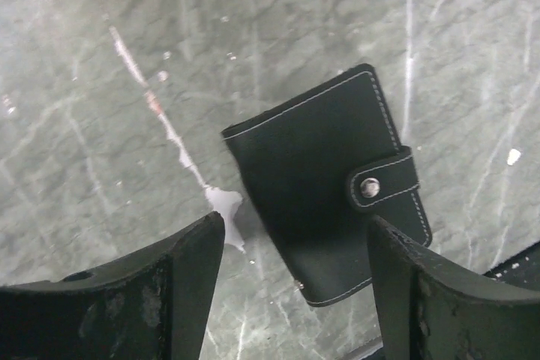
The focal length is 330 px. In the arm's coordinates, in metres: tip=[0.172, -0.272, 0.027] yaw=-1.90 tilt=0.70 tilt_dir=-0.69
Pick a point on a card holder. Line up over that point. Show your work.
Card holder: pixel (324, 159)
Going straight down, the gripper lands at: (292, 215)
Error right in the image: about 0.015 m
Error up in the image: about 0.027 m
Image right, in the arm's axes = (cos(yaw), sin(yaw)) = (cos(-1.90), sin(-1.90)) = (-0.323, -0.946)
Image up, in the arm's axes = (-sin(yaw), cos(yaw)) = (0.946, -0.323)
Move = error right * image right + error up * image up = 0.015 * (-0.323, -0.946) + 0.027 * (0.946, -0.323) = (0.021, -0.023) m
Target = tip + move = (0.172, -0.272) + (0.021, -0.023) = (0.193, -0.295) m
Distance to move = sqrt(0.021^2 + (-0.023)^2) = 0.031 m
Lined up before the move (within 0.02 m)? 0.031 >= 0.02, so no
